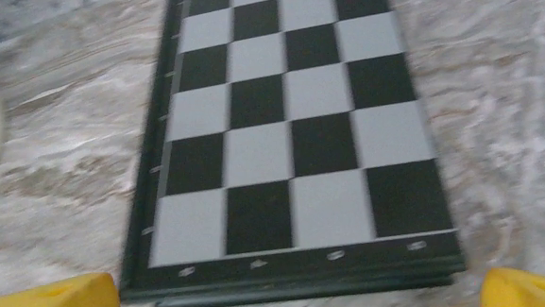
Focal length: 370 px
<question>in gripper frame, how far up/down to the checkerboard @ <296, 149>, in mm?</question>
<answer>down: 21 mm</answer>
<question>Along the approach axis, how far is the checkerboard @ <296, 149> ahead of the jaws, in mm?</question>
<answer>about 127 mm</answer>
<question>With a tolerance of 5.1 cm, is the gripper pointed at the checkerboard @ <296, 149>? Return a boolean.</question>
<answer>true</answer>
